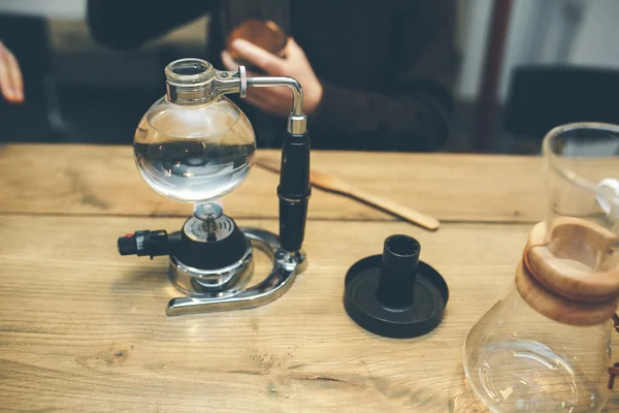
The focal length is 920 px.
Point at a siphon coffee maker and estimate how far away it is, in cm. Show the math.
Position in the image: (210, 170)
Endpoints: (202, 61), (233, 309)
Size in pixels = sqrt((233 - 202)**2 + (309 - 61)**2) = 250 px
Physical size ~ 22.6 cm
Distance from the camera = focal length * physical size / size in pixels = 920 * 22.6 / 250 = 83.2 cm
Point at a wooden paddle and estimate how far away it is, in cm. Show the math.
Position in the image: (357, 194)
Endpoints: (258, 157), (440, 225)
Size in pixels = sqrt((440 - 258)**2 + (225 - 157)**2) = 194 px
Physical size ~ 21.4 cm
Distance from the camera = focal length * physical size / size in pixels = 920 * 21.4 / 194 = 101.5 cm
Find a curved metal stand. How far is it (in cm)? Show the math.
Position in the image: (249, 294)
Endpoints: (168, 315), (303, 253)
Size in pixels = sqrt((303 - 168)**2 + (315 - 253)**2) = 149 px
Physical size ~ 14.0 cm
Distance from the camera = focal length * physical size / size in pixels = 920 * 14.0 / 149 = 86.4 cm
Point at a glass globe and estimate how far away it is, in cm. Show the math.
Position in the image: (193, 138)
Endpoints: (187, 59), (199, 201)
Size in pixels = sqrt((199 - 187)**2 + (201 - 59)**2) = 143 px
Physical size ~ 12.6 cm
Distance from the camera = focal length * physical size / size in pixels = 920 * 12.6 / 143 = 81.1 cm
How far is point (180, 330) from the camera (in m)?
0.831
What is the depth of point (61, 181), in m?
1.032
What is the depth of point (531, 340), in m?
0.819
